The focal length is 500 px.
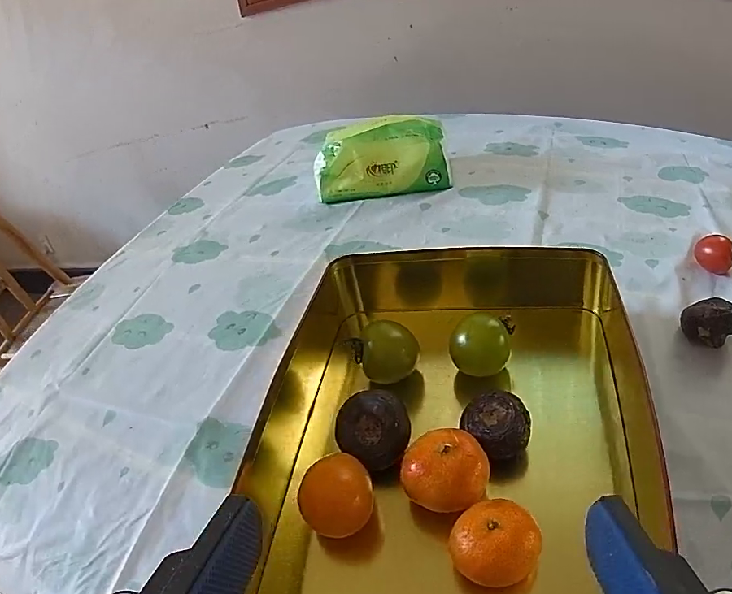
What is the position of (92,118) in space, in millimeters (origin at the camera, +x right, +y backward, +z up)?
(-846, -1312, 572)

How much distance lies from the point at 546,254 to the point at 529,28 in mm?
689

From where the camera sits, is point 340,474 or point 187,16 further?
point 187,16

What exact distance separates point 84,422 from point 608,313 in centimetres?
36.7

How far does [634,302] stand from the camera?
1.029ft

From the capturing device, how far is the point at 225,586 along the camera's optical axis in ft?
0.271

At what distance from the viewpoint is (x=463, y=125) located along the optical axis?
2.193ft

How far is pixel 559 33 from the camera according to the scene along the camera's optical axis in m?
0.758

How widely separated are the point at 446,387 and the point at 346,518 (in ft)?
0.350

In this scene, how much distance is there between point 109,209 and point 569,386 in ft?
5.336

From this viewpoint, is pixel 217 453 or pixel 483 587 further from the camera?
pixel 217 453

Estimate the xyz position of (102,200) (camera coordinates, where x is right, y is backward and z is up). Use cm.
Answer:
(-89.0, -150.7, 34.9)

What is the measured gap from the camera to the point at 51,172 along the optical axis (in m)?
1.536

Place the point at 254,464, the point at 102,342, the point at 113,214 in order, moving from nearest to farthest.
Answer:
the point at 254,464 → the point at 102,342 → the point at 113,214

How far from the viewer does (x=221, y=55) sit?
3.431ft

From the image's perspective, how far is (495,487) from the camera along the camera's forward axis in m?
0.224

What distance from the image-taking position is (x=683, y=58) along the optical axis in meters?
0.678

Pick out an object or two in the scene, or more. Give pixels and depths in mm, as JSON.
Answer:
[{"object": "gold tin", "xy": [622, 336], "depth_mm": 238}]
